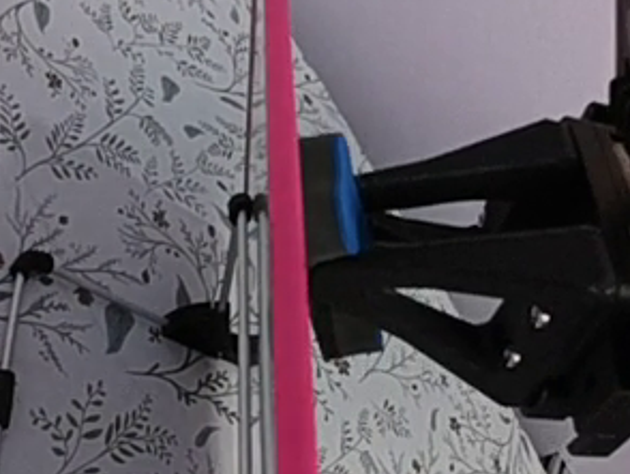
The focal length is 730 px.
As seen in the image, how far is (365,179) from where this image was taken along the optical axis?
21.4 cm

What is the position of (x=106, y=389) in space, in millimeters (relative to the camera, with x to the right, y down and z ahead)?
(-107, 78, 359)

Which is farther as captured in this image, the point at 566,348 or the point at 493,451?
the point at 493,451

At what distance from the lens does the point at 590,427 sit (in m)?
0.20

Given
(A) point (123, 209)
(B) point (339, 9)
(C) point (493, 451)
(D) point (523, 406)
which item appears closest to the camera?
(D) point (523, 406)

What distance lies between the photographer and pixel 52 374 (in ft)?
1.10

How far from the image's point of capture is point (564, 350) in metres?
0.19

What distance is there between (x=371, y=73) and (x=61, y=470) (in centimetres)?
61.3

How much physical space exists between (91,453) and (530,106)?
585 mm

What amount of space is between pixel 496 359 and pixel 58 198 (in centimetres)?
28.0

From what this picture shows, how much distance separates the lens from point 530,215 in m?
0.22

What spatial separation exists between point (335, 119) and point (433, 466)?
0.38 m

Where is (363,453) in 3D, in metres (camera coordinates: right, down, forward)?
(0.035, 0.154, 0.506)

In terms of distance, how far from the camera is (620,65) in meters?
0.18

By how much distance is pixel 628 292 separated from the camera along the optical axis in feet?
0.59

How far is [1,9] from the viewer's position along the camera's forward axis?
1.420 ft

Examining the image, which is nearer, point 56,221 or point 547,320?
point 547,320

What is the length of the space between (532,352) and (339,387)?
0.34 meters

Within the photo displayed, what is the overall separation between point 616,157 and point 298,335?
13.9cm

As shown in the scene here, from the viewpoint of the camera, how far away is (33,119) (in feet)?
1.35

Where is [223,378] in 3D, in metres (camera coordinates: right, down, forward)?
(-0.055, 0.085, 0.434)

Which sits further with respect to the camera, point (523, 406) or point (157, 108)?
point (157, 108)

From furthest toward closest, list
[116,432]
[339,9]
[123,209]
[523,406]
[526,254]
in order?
[339,9], [123,209], [116,432], [523,406], [526,254]
